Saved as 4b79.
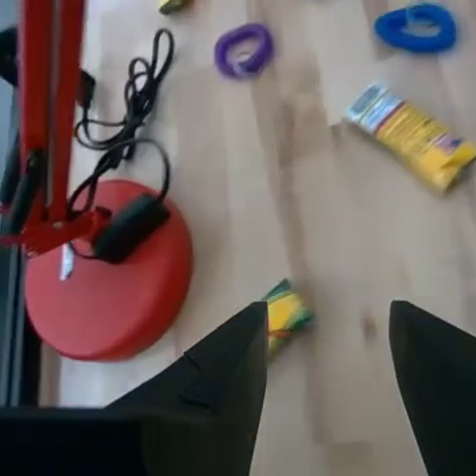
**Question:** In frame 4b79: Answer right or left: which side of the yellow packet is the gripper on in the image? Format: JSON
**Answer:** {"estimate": "left"}

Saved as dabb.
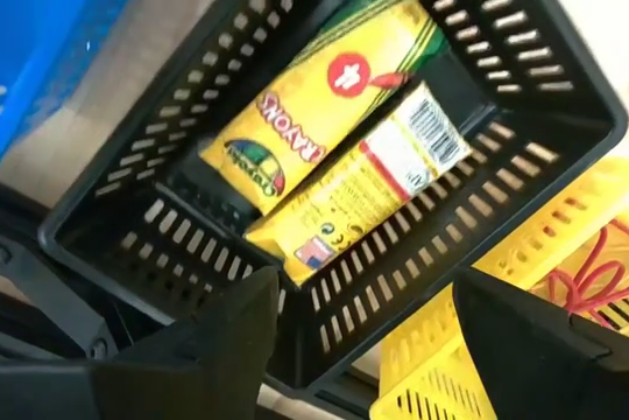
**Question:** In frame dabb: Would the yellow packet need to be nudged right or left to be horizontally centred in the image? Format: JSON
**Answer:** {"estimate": "left"}

